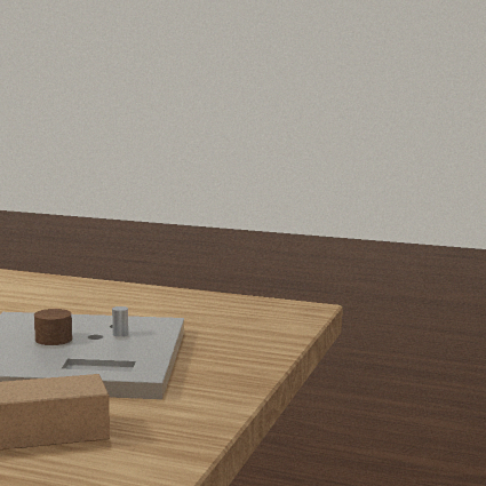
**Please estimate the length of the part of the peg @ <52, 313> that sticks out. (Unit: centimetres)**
2.2 centimetres.

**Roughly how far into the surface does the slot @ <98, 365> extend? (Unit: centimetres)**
0.5 centimetres.

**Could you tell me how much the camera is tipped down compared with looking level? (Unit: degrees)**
12°.

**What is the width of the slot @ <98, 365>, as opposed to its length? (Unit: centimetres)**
2.3 centimetres.

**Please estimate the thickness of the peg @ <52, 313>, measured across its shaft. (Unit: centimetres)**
3.0 centimetres.

